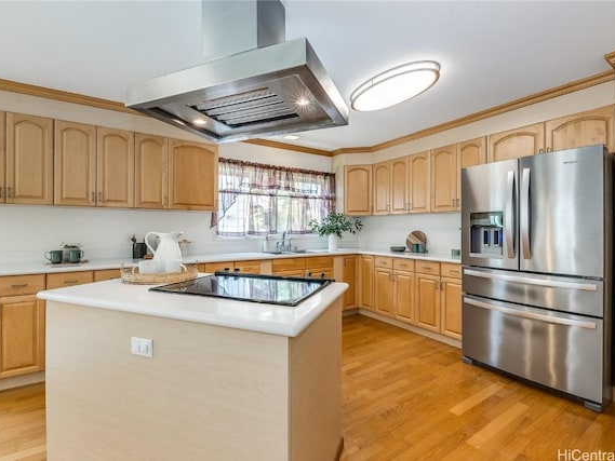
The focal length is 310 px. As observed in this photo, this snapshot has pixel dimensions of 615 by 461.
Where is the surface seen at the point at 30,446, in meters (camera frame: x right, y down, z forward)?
(-1.65, 1.29, 1.82)

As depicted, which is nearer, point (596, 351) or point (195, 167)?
point (596, 351)

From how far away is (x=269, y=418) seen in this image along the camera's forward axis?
3.68 ft

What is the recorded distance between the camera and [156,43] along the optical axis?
2086mm

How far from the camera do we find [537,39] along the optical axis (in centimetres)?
208

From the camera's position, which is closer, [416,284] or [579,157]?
[579,157]

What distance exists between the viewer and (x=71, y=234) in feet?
9.94

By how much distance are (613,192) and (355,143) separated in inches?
116

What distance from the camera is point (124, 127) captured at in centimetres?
310

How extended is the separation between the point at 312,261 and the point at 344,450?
2450 mm

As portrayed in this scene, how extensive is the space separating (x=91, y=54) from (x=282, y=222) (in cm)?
289

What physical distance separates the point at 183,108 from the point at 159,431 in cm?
146

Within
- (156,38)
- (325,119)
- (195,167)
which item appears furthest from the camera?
(195,167)

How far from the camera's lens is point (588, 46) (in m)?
2.18

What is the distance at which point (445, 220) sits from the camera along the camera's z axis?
404 centimetres

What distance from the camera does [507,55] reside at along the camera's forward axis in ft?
7.42

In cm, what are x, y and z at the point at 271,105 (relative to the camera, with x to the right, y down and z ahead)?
(-17, -60, 147)

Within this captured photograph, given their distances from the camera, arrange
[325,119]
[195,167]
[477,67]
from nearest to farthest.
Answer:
1. [325,119]
2. [477,67]
3. [195,167]

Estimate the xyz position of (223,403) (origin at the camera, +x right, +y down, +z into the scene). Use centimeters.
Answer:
(-33, 67, 121)

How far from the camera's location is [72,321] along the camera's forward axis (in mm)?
1506

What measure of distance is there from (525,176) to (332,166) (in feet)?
9.83

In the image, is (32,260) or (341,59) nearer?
(341,59)

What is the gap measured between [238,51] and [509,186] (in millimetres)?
2352
